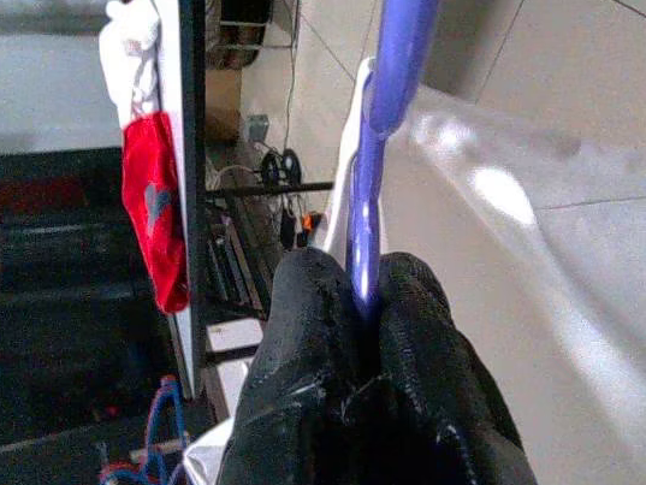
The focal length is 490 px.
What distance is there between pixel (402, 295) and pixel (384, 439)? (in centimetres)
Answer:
about 2.1 cm
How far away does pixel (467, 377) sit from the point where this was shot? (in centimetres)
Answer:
about 6.3 cm
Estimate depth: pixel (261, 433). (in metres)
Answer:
about 0.058 m
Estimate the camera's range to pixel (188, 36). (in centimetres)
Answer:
about 55.7 cm
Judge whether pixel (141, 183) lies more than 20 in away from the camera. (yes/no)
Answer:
yes
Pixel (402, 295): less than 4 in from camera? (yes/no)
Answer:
yes
